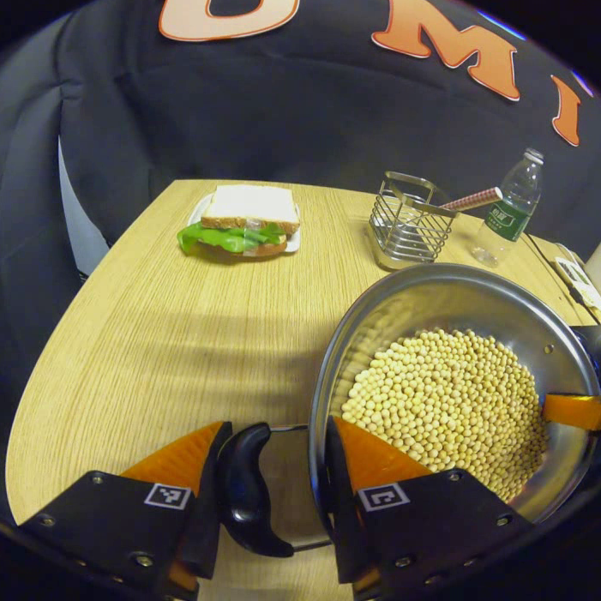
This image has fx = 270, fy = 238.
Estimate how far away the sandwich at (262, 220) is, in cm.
28.1
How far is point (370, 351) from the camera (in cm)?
18.1
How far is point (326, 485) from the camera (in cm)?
8.2
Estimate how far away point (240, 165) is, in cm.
53.5
